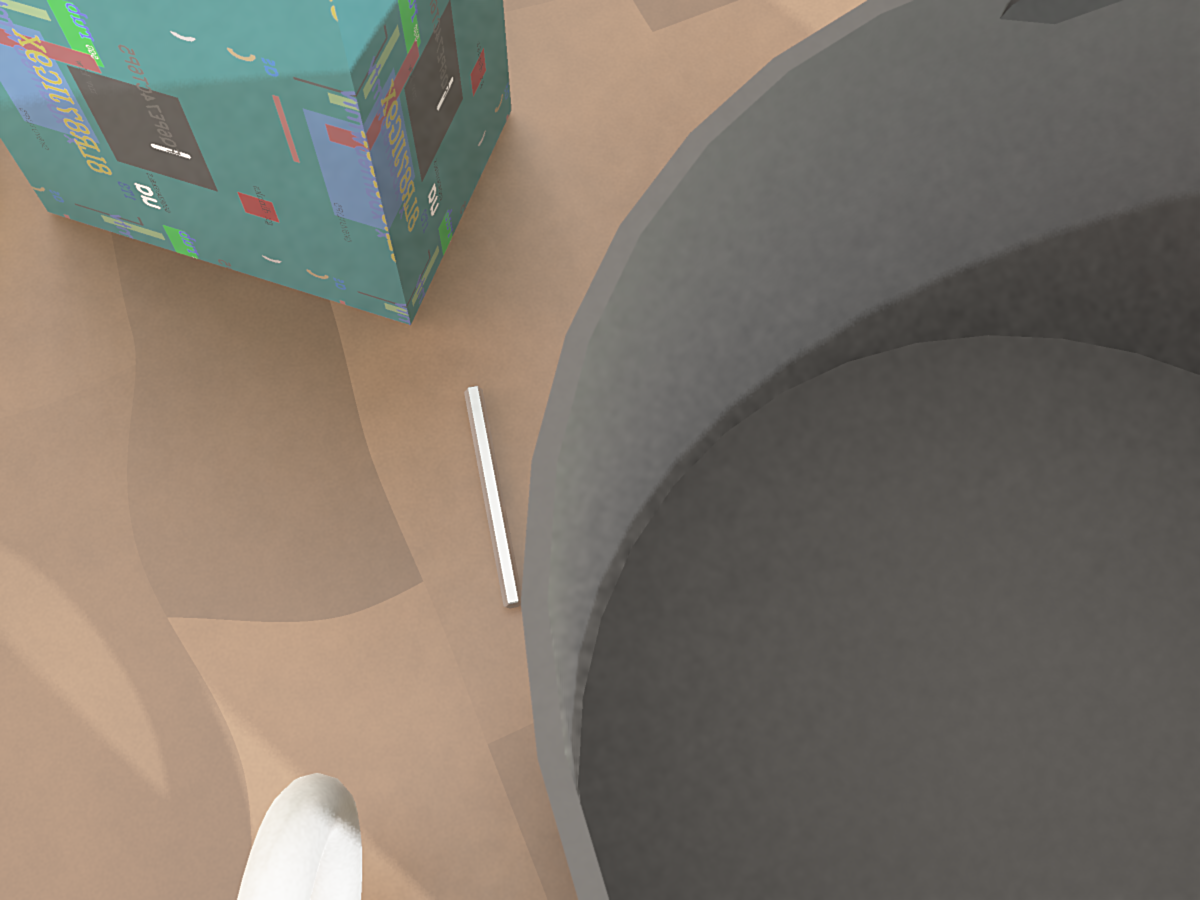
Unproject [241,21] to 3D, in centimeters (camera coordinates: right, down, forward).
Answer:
(-5.9, -7.0, 21.3)

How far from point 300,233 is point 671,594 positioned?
0.351ft

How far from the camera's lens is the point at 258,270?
0.960 ft

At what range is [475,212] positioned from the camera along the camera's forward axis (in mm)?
305

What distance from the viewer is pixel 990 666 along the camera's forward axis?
25.7 cm

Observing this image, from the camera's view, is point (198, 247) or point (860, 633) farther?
point (198, 247)

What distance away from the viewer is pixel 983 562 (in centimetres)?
26.6

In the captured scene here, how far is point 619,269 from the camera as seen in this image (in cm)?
16.4

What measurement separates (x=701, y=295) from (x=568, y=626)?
5.8 cm

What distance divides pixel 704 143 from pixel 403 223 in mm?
107

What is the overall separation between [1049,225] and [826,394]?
58mm

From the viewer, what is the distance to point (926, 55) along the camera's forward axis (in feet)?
0.64

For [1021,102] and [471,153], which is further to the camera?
[471,153]

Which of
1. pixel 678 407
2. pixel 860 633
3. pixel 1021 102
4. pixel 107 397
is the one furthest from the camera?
pixel 107 397

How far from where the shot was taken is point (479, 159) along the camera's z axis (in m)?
0.30

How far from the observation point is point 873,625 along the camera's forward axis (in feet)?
0.85

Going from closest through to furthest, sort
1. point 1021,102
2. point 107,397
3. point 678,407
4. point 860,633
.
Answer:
point 1021,102, point 678,407, point 860,633, point 107,397

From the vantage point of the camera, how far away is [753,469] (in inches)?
10.78

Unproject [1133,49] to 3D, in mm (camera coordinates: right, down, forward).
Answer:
(86, -64, 208)

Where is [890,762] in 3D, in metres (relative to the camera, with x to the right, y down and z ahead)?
(0.056, 0.060, 0.249)

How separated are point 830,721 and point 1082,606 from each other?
5.8 cm

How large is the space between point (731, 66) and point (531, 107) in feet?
0.17
